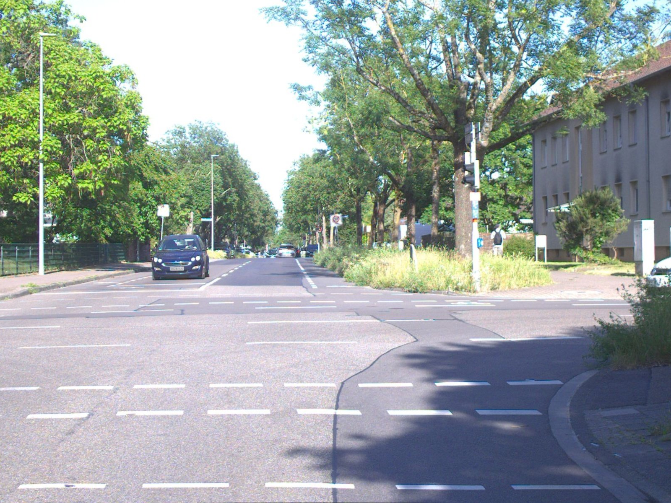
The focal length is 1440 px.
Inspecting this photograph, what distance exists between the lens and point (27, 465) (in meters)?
9.06

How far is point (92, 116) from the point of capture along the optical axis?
2086 inches

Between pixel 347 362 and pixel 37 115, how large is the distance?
3746 centimetres

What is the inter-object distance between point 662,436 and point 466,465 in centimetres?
166

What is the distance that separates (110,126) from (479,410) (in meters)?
42.4

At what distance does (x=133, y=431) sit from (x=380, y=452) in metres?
1.94

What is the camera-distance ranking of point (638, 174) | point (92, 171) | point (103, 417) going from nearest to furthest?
1. point (103, 417)
2. point (92, 171)
3. point (638, 174)

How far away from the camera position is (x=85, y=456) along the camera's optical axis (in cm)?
934

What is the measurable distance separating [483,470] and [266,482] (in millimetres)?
1502

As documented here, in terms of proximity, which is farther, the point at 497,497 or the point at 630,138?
the point at 630,138

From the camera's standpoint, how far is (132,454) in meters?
9.52

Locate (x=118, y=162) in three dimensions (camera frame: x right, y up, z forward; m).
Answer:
(-7.97, 3.25, 52.73)

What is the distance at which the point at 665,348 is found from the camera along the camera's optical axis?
46.6 feet

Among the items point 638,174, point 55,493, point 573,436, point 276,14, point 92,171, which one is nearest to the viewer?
point 55,493

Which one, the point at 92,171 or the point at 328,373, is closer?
the point at 328,373

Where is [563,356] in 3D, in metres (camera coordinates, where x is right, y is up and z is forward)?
(2.56, -1.18, 16.23)

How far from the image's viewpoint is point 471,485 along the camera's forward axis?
8480 millimetres

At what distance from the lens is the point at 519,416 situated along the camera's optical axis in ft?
37.6

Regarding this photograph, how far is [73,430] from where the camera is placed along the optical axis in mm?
10650

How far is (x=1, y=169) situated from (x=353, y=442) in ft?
159

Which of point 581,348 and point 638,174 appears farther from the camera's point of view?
point 638,174

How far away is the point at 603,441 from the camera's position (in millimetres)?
10133

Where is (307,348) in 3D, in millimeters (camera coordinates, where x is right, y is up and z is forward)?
(-349, -1197, 17723)
